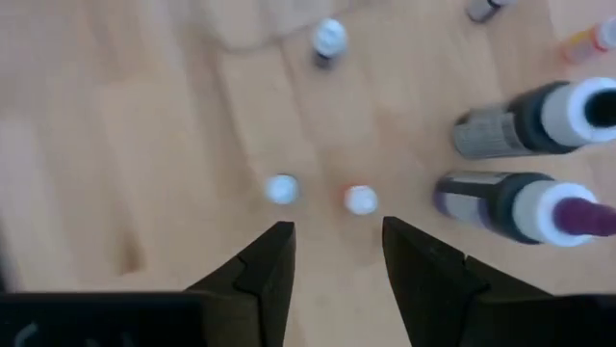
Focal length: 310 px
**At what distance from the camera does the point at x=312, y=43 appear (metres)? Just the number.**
0.220

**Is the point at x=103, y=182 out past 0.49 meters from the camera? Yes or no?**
no

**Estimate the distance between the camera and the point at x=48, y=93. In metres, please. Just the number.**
0.222

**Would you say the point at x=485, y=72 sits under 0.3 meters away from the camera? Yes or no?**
yes

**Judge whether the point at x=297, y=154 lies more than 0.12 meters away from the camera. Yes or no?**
yes

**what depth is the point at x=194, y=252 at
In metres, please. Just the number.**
0.226

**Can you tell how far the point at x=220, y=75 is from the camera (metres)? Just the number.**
0.221

